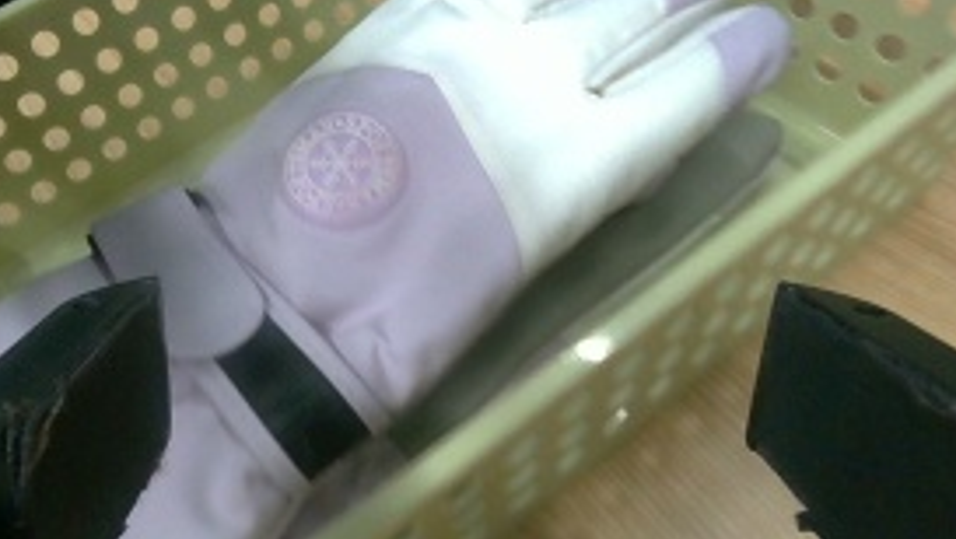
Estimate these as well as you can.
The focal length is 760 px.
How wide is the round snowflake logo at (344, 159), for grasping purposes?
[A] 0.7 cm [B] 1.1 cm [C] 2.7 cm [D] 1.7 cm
[C] 2.7 cm

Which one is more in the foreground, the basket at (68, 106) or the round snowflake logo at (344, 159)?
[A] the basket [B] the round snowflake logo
[B] the round snowflake logo

